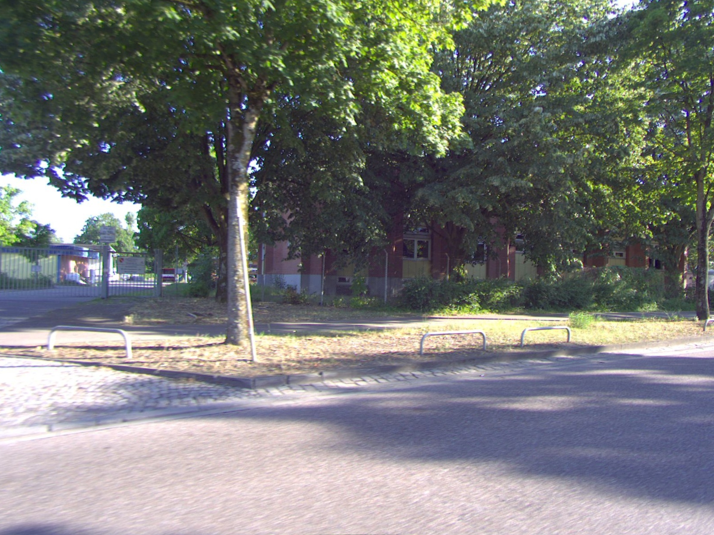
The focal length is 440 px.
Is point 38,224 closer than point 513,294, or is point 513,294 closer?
point 513,294

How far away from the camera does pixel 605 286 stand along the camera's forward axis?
21.5 meters

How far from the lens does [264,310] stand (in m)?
13.8

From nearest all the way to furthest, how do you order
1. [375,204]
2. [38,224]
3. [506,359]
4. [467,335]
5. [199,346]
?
1. [199,346]
2. [506,359]
3. [467,335]
4. [375,204]
5. [38,224]

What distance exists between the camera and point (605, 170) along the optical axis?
15.4m

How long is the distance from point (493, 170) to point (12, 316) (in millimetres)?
13864

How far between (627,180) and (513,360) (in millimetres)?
14329

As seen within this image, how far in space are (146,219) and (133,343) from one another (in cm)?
3457

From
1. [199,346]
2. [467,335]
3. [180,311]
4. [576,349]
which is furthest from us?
[180,311]

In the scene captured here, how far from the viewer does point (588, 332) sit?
10751 mm

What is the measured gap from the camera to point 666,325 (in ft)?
41.1

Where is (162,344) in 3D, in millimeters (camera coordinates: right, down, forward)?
(-3404, 1303, 7687)

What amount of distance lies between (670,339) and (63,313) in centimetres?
1583

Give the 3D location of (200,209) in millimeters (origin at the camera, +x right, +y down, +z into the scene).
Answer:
(-6809, -2410, 19154)

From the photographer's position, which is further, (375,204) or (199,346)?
(375,204)

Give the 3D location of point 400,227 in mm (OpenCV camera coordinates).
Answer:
(2929, -2604, 29593)

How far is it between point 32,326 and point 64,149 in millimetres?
4112

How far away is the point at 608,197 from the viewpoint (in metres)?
18.4

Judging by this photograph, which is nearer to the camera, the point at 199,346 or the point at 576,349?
the point at 199,346

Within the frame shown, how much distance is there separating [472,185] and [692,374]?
354 inches

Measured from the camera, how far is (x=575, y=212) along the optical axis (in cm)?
1675

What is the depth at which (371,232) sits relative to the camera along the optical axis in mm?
16573

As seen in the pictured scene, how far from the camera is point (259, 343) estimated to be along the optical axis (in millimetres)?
7754
